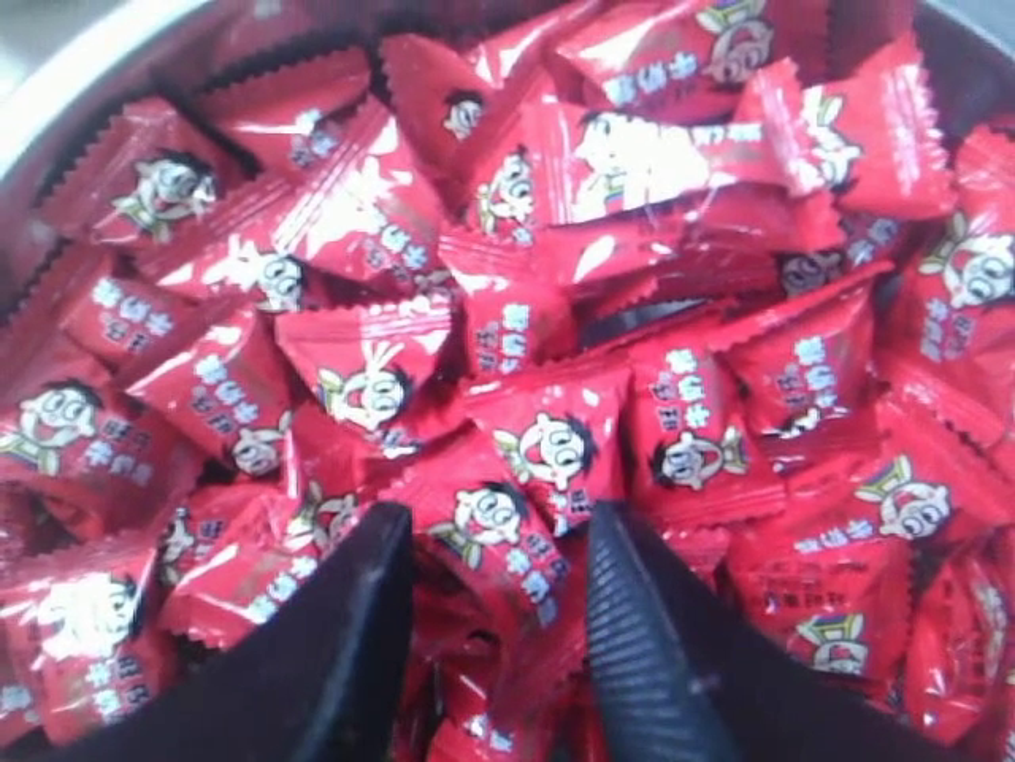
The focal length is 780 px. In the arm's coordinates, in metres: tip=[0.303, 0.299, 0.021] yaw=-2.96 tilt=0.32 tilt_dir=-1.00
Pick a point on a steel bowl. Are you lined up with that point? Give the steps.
Steel bowl: pixel (146, 46)
Going straight down, the gripper lands at: (505, 543)
Error right in the image ≈ -0.058 m
Error up in the image ≈ 0.077 m
Image right, in the arm's axes = (cos(yaw), sin(yaw)) = (cos(-2.96), sin(-2.96)) = (-0.984, -0.181)
Image up, in the arm's axes = (-sin(yaw), cos(yaw)) = (0.181, -0.984)
Move = error right × image right + error up × image up = -0.058 × (-0.984, -0.181) + 0.077 × (0.181, -0.984) = (0.071, -0.065) m
Target = tip + move = (0.303, 0.299) + (0.071, -0.065) = (0.374, 0.234) m
Length of the move = √(0.071² + (-0.065)²) = 0.096 m
Lined up (within 0.02 m)? 0.096 ≥ 0.02, so no
